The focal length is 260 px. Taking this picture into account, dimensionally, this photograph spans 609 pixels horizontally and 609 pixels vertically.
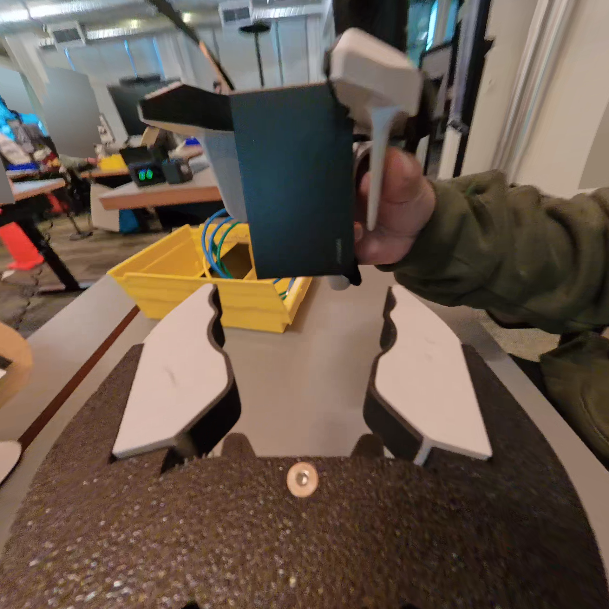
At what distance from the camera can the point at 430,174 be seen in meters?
3.958

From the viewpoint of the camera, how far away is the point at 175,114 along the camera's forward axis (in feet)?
0.360

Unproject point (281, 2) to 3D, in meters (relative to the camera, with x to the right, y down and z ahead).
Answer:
(-0.403, -5.366, 4.543)

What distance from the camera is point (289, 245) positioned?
0.124 meters

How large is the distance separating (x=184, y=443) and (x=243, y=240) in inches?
18.82

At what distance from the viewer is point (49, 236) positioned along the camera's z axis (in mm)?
3307

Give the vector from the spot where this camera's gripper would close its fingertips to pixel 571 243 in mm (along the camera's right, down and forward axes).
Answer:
(246, -45, 92)

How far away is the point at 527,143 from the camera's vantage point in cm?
291.0

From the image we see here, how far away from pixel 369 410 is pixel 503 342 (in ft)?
4.898

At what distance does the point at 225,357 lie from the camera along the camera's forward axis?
0.263 feet

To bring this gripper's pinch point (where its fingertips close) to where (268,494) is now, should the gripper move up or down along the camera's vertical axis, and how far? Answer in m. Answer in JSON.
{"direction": "down", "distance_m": 0.046}

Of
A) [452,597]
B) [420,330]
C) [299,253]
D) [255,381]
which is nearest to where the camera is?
[452,597]

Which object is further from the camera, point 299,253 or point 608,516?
point 608,516

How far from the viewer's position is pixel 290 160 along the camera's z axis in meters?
0.108

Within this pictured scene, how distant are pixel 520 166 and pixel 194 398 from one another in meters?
4.296

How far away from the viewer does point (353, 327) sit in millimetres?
397

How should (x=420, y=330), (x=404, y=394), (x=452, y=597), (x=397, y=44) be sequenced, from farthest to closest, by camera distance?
1. (x=397, y=44)
2. (x=420, y=330)
3. (x=404, y=394)
4. (x=452, y=597)

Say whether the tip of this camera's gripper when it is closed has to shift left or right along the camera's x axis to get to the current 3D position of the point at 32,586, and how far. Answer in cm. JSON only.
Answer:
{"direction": "left", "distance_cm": 4.2}

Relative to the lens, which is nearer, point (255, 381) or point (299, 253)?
point (299, 253)

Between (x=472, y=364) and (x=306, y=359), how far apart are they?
28.7cm

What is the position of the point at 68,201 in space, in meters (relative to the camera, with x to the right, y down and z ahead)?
(-3.301, -1.434, 3.571)

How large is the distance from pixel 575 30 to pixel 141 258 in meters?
4.116

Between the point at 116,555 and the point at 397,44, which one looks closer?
the point at 116,555

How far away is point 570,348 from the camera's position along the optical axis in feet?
1.097

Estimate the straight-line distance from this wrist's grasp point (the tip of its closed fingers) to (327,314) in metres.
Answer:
0.289

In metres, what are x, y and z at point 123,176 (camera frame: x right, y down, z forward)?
(-1.970, -1.393, 2.787)

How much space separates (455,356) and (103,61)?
788.7cm
